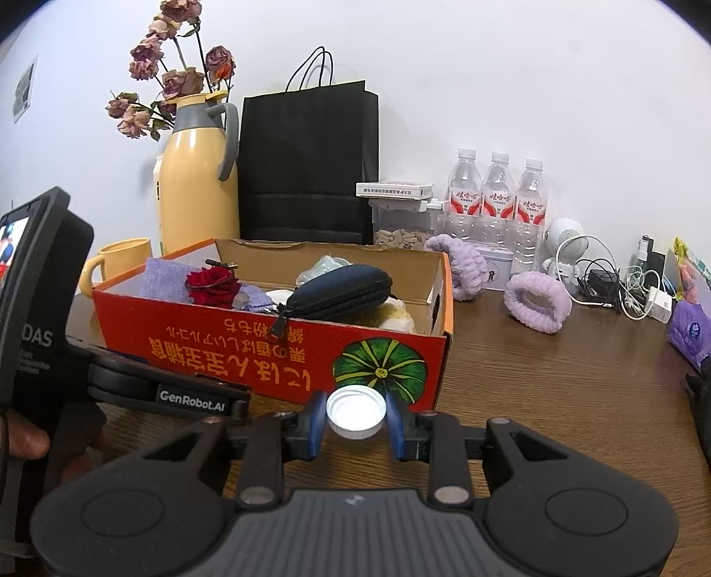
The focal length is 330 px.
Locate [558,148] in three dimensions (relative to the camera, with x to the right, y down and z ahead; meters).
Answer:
(0.386, -0.328, 0.479)

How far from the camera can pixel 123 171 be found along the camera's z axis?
0.767 m

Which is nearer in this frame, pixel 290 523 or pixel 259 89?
pixel 290 523

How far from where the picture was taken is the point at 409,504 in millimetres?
54

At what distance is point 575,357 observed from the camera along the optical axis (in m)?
0.303

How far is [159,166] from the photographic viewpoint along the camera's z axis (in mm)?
533

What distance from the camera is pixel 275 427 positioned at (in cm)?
8.9

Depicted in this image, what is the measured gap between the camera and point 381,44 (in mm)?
486

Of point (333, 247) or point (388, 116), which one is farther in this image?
point (388, 116)

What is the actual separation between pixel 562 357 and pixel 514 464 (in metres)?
0.302

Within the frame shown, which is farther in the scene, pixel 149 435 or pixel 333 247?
pixel 333 247

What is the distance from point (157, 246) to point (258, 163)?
1.602 ft

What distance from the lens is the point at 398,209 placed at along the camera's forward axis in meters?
0.495

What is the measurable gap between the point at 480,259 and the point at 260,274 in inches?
12.15

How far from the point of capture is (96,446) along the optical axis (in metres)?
0.166

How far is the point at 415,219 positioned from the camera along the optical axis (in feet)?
1.628

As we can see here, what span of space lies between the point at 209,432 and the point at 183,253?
377 mm

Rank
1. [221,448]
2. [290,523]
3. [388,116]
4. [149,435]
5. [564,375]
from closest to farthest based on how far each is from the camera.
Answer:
1. [290,523]
2. [221,448]
3. [149,435]
4. [564,375]
5. [388,116]

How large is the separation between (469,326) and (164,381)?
320mm

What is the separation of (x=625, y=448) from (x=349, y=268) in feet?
0.839

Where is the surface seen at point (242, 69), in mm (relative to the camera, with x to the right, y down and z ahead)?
(-263, -583, 568)

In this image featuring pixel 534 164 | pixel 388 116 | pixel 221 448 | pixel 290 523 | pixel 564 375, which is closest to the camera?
pixel 290 523

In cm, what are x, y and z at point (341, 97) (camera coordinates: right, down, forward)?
(-2.4, -36.9, 45.7)
